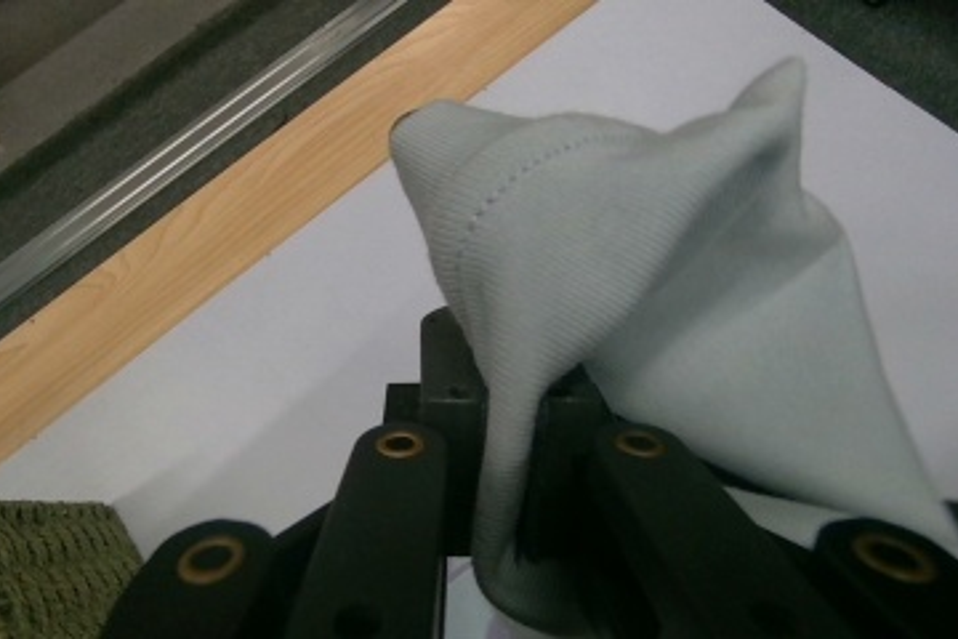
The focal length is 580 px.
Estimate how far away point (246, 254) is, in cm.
43.7
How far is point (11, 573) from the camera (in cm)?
26.4
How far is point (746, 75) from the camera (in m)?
0.416
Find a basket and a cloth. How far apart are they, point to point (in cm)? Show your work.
Basket: pixel (1, 568), depth ≈ 25.9 cm
Cloth: pixel (639, 254), depth ≈ 7.5 cm
Difference across the image ≈ 25.1 cm
Depth difference = 25.9 − 7.5 = 18.4 cm
Total distance = √(difference across the image² + depth difference²) = √(25.1² + 18.4²) = 31.1 cm
